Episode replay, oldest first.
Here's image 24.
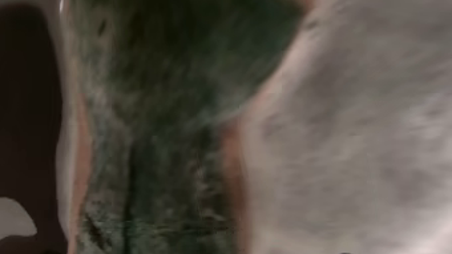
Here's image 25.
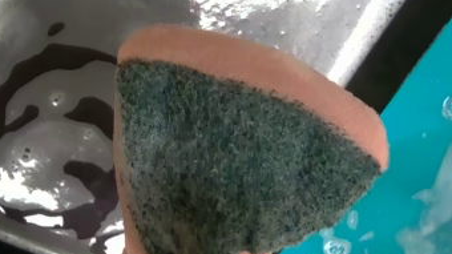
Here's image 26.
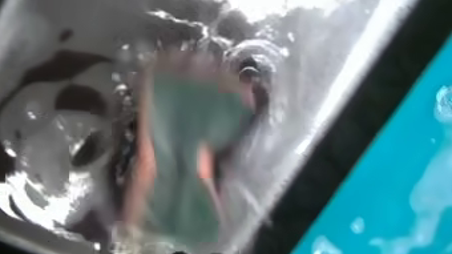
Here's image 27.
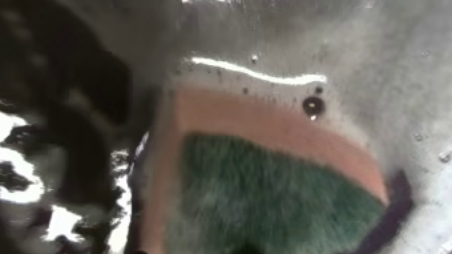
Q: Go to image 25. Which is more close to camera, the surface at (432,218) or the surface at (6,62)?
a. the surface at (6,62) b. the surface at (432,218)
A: a
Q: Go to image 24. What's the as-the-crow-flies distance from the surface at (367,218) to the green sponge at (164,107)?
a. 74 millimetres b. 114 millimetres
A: a
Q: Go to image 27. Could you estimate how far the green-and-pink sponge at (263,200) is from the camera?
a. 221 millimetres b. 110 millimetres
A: b
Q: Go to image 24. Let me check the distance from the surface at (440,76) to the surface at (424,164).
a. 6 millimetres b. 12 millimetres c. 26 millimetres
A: c
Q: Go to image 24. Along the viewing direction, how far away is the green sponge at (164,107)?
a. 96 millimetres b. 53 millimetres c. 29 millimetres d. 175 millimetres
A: a
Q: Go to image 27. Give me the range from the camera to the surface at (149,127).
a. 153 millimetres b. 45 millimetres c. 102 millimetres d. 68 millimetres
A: c
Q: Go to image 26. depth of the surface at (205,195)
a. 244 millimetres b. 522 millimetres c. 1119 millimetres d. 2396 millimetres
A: a
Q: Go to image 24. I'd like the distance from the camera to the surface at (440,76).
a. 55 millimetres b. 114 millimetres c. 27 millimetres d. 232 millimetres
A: b
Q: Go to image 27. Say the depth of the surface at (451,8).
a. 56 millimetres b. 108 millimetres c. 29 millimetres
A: b
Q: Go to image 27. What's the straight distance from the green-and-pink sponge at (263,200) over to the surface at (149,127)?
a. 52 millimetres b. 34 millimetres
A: b
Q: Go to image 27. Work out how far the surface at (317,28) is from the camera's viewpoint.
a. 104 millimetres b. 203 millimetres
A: a
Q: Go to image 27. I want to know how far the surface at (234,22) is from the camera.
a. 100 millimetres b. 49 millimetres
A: a
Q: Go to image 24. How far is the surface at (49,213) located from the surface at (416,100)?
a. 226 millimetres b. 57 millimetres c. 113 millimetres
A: c
